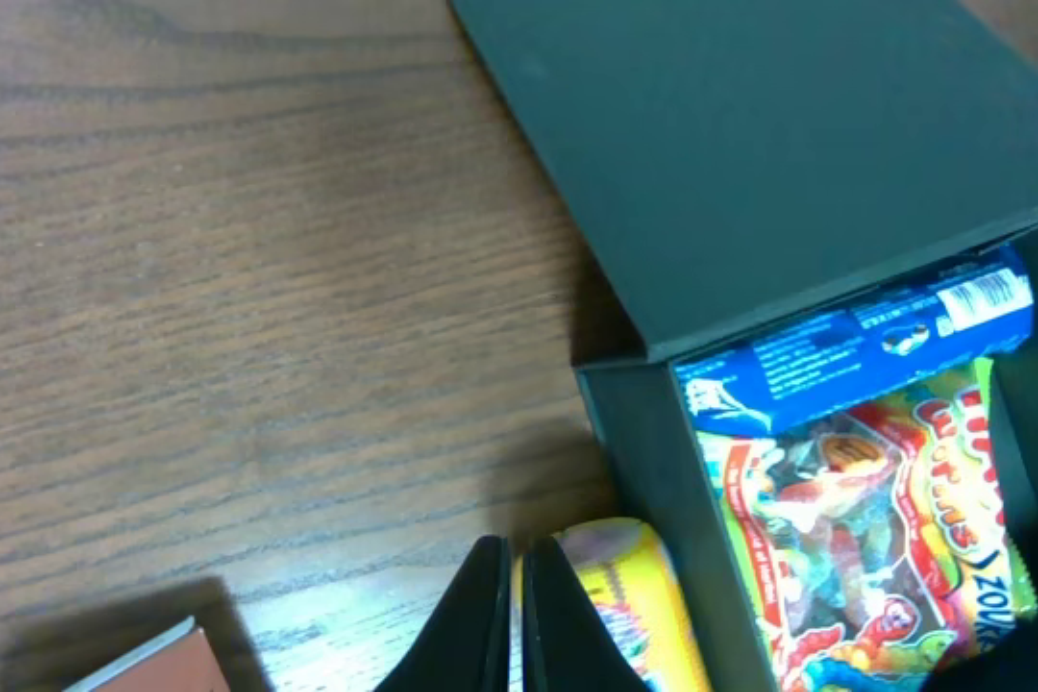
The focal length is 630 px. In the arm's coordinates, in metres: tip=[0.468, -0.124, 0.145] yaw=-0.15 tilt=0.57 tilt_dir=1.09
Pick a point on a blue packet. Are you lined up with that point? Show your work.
Blue packet: pixel (937, 320)
Where the gripper would land: (430, 464)
Error right in the picture ~ 0.178 m
Error up in the picture ~ 0.056 m
Picture right, in the arm's axes = (cos(yaw), sin(yaw)) = (cos(-0.15), sin(-0.15)) = (0.989, -0.149)
Picture up, in the arm's axes = (-sin(yaw), cos(yaw)) = (0.149, 0.989)
Move = error right * picture right + error up * picture up = 0.178 * (0.989, -0.149) + 0.056 * (0.149, 0.989) = (0.184, 0.029) m
Goal = tip + move = (0.468, -0.124) + (0.184, 0.029) = (0.652, -0.095) m
Distance to move = sqrt(0.184**2 + 0.029**2) = 0.186 m
Lined up (within 0.02 m)? 0.186 >= 0.02, so no
